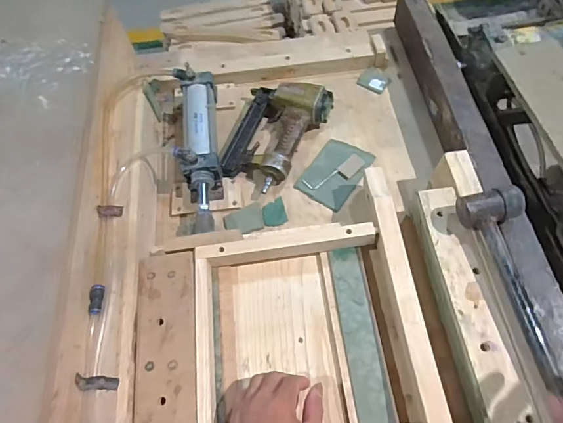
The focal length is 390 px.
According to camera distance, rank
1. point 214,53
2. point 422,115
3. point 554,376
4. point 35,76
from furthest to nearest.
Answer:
point 214,53 → point 422,115 → point 35,76 → point 554,376

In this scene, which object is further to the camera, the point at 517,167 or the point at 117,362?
the point at 517,167

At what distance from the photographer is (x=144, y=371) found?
1.661ft

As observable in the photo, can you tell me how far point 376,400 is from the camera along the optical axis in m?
0.520

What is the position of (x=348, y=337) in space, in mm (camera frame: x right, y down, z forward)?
(95, 179, 558)

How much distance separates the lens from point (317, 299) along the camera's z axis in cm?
59.7

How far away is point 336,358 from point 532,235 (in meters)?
0.328

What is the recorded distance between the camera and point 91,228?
56.5 centimetres

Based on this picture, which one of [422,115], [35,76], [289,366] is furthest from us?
[422,115]

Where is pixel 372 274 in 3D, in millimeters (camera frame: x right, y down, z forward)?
(145, 100, 627)

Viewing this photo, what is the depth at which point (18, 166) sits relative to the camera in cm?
56.0

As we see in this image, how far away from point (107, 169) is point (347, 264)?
40.9 cm

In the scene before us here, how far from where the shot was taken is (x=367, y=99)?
788mm

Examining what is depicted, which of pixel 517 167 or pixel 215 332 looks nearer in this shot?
pixel 215 332

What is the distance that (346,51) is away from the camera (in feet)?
2.645

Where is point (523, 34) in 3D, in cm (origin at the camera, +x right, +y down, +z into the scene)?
(44.2, -32.2, 71.5)

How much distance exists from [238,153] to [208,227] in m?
0.168

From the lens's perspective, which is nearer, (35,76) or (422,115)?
(35,76)

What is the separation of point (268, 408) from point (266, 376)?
5.8cm

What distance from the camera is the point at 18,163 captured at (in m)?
0.561

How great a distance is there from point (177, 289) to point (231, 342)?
0.110m

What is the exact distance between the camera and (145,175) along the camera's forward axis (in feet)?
2.146

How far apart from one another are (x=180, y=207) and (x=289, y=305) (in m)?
0.260
